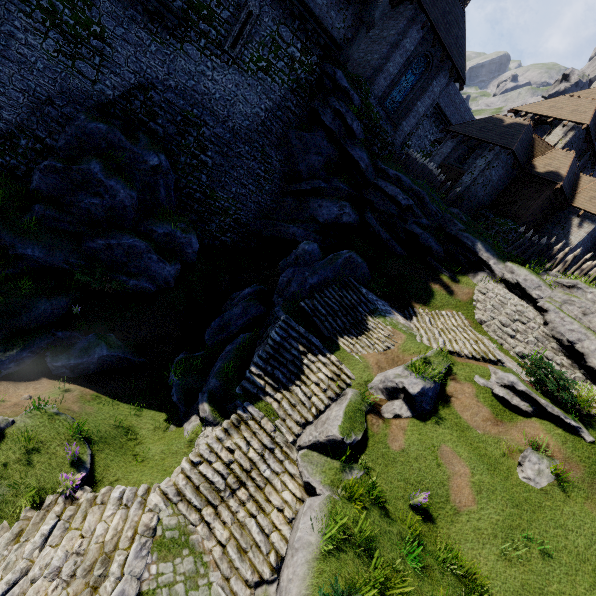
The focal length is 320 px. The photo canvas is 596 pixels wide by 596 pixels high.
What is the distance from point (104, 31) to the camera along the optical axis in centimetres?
1396

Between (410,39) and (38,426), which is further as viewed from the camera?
(410,39)

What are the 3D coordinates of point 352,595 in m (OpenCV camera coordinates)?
(1.11, 6.14, 6.81)

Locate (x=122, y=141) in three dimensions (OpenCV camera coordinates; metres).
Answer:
(-8.31, -7.40, 14.73)

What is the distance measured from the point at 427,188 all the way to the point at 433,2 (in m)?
10.6

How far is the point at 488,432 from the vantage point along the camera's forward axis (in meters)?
12.1

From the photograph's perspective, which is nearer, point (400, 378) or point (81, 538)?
point (81, 538)

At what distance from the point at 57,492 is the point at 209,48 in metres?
19.4

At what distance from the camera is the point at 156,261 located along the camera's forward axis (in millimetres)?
15965

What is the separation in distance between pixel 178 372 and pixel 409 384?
911 centimetres

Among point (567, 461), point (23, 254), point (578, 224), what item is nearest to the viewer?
point (567, 461)

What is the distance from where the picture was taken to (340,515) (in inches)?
326

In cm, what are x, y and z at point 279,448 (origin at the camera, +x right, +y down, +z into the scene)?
(-64, 508, 1094)

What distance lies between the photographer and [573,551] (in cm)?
941

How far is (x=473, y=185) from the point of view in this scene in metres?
25.5

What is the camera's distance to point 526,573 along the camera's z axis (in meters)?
9.03

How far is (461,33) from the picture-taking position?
21231mm

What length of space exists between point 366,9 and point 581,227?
22.1 metres

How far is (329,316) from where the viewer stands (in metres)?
16.0

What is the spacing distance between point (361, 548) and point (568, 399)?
30.5 ft

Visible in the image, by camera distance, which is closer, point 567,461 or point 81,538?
point 81,538

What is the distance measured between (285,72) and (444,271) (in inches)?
614

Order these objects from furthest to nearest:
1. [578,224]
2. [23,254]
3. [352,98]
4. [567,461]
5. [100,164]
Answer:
1. [578,224]
2. [352,98]
3. [100,164]
4. [23,254]
5. [567,461]
